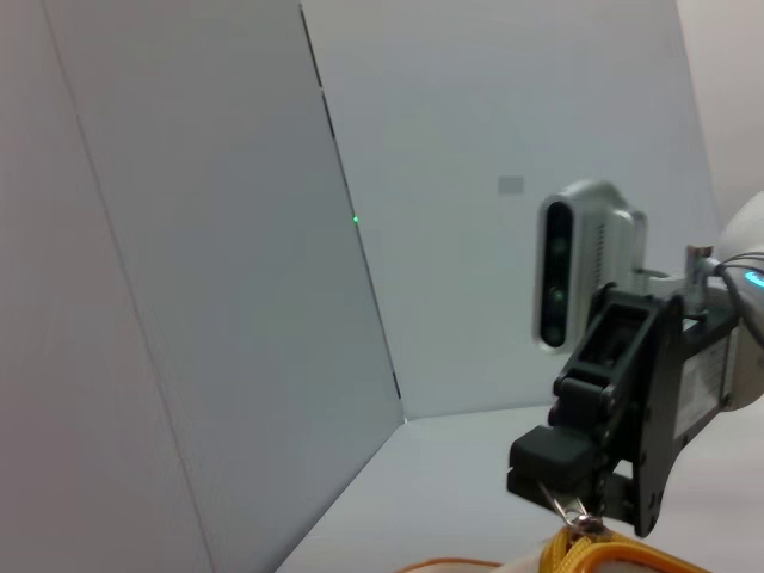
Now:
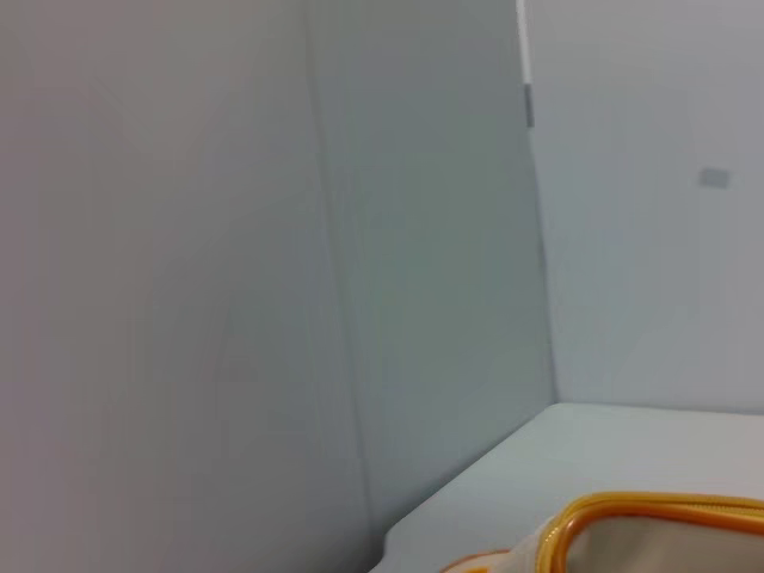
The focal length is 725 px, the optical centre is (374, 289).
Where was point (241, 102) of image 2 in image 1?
out of view
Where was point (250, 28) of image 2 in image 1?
out of view
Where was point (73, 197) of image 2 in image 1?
out of view
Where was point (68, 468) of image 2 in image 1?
out of view
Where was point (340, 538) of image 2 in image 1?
out of view
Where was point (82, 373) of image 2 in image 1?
out of view
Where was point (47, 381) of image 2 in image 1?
out of view
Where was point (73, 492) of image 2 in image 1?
out of view
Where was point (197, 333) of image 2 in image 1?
out of view
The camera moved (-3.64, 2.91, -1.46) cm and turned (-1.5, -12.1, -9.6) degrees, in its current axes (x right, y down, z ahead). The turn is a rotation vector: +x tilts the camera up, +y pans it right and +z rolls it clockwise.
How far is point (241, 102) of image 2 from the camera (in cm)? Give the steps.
Match in image 1: out of view, so can't triangulate
Estimated depth ≈ 52.1 cm
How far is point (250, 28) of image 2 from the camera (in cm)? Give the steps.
Match in image 1: out of view, so can't triangulate
Estimated depth ≈ 52.9 cm
